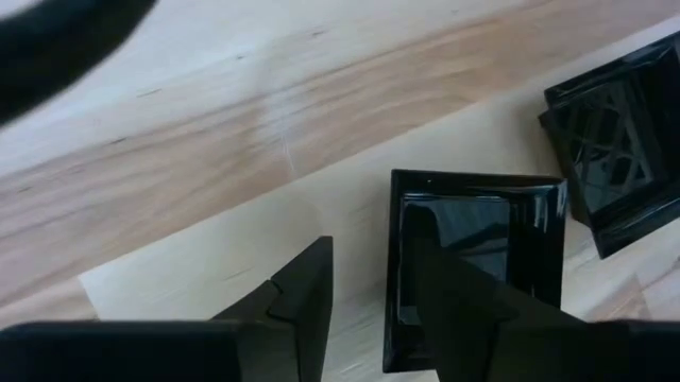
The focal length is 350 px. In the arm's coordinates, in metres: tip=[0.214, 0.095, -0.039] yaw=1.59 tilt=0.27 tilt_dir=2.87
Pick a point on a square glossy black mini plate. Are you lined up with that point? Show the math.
Square glossy black mini plate: pixel (499, 244)
Going straight down, the gripper lands at: (369, 247)
Error right in the picture ≈ 0.045 m
Error up in the picture ≈ 0.000 m
Picture right, in the arm's axes = (cos(yaw), sin(yaw)) = (cos(1.59), sin(1.59)) = (-0.019, 1.000)
Picture up, in the arm's axes = (-sin(yaw), cos(yaw)) = (-1.000, -0.019)
Move = error right * picture right + error up * picture up = 0.045 * (-0.019, 1.000) + 0.000 * (-1.000, -0.019) = (-0.001, 0.045) m
Goal = tip + move = (0.214, 0.095) + (-0.001, 0.045) = (0.213, 0.140) m
Length of the move = sqrt((-0.001)^2 + 0.045^2) = 0.045 m
Lined up (within 0.02 m)? 0.045 >= 0.02, so no
